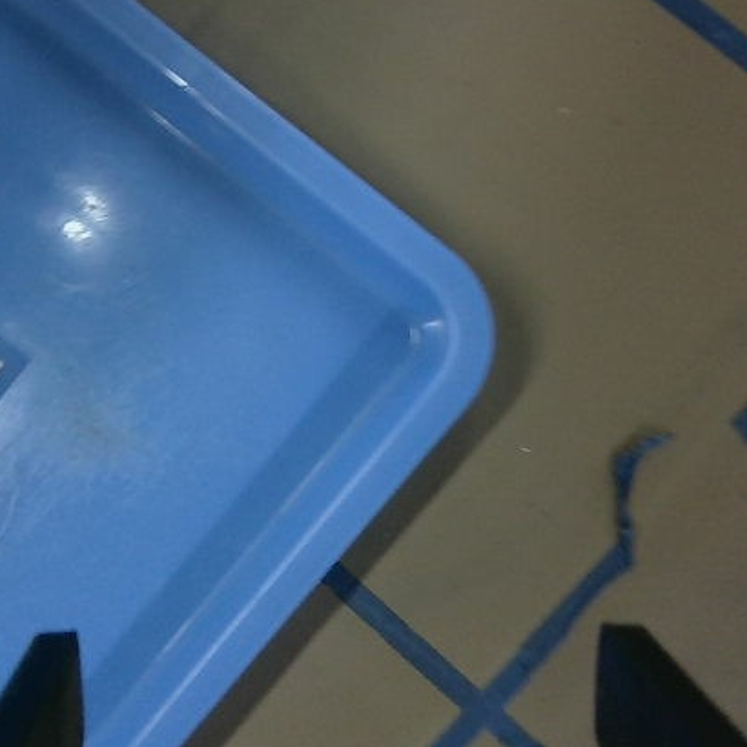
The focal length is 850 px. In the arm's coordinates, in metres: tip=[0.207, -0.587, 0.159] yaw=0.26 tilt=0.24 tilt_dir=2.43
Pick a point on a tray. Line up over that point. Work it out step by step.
Tray: pixel (237, 341)
Where the gripper would land: (359, 542)
Error right in the image ≈ -0.044 m
Error up in the image ≈ 0.071 m
Image right, in the arm's axes = (cos(yaw), sin(yaw)) = (cos(0.26), sin(0.26)) = (0.966, 0.257)
Image up, in the arm's axes = (-sin(yaw), cos(yaw)) = (-0.257, 0.966)
Move = error right × image right + error up × image up = -0.044 × (0.966, 0.257) + 0.071 × (-0.257, 0.966) = (-0.061, 0.057) m
New position = tip + move = (0.207, -0.587) + (-0.061, 0.057) = (0.146, -0.530) m
Length of the move = √((-0.061)² + 0.057²) = 0.083 m
Lined up before moving (within 0.02 m)? 0.083 ≥ 0.02, so no
